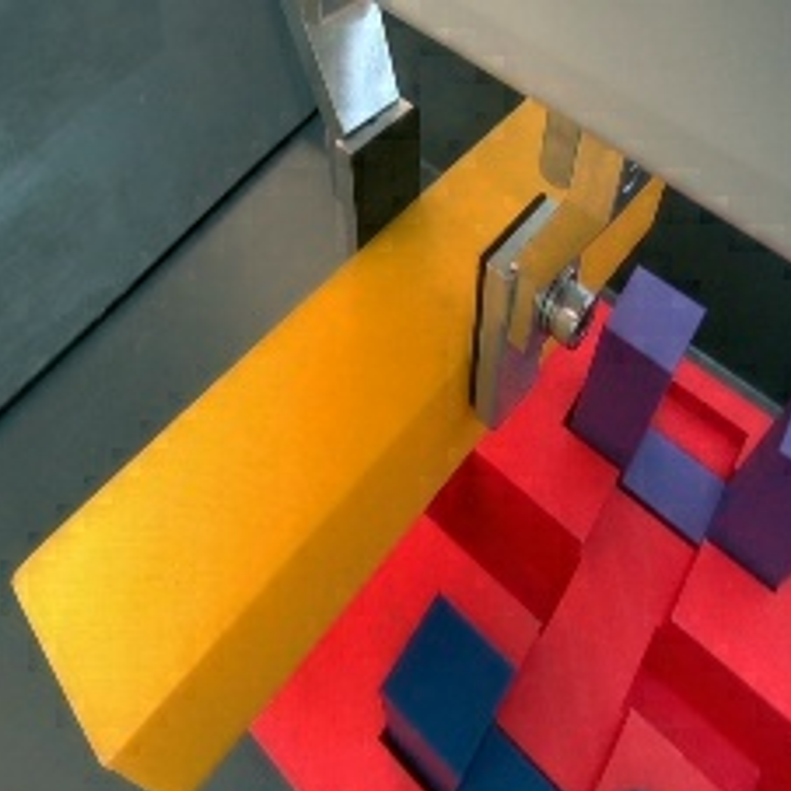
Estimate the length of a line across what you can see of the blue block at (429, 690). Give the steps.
Real size: about 3.0 cm
Edge pixels: (392, 670), (487, 722)
Size in pixels = sqrt((487 - 392)^2 + (722 - 670)^2) = 108 px
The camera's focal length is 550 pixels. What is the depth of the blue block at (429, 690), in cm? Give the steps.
Depth = focal length * real size / size in pixels = 550 * 3.0 / 108 = 15.3 cm
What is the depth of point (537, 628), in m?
0.23
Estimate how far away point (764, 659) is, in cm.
21.8
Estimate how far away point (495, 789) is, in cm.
21.0
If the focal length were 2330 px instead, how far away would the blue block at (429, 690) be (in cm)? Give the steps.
Depth = focal length * real size / size in pixels = 2330 * 3.0 / 108 = 64.7 cm
